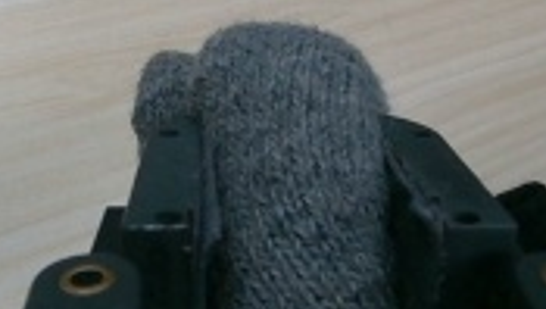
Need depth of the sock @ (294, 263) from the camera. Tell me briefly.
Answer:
In camera coordinates, the sock @ (294, 263) has a depth of 3.3 in.
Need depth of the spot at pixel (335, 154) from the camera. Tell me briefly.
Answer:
In camera coordinates, the spot at pixel (335, 154) has a depth of 3.6 in.
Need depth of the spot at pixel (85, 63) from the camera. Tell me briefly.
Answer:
In camera coordinates, the spot at pixel (85, 63) has a depth of 11.8 in.
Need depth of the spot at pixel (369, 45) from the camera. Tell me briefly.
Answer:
In camera coordinates, the spot at pixel (369, 45) has a depth of 14.2 in.
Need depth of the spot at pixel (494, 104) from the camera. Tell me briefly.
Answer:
In camera coordinates, the spot at pixel (494, 104) has a depth of 14.2 in.
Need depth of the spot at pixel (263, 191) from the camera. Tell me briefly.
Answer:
In camera coordinates, the spot at pixel (263, 191) has a depth of 3.5 in.
